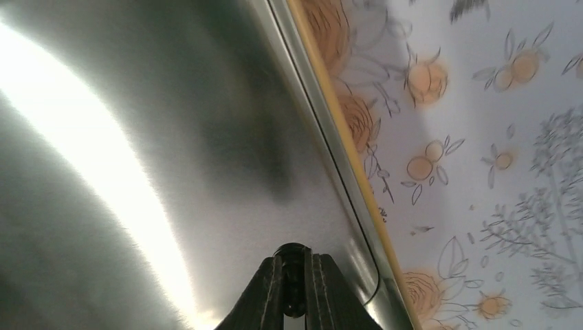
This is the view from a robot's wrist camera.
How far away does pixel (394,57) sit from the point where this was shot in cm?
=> Its depth is about 12.0 centimetres.
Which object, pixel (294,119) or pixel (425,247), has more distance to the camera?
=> That would be pixel (425,247).
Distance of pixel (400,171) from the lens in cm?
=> Pixel (400,171) sits about 13.6 centimetres away.
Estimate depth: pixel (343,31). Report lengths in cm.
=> 11.5 centimetres from the camera.
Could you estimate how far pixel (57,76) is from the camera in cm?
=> Somewhere near 10.7 centimetres.
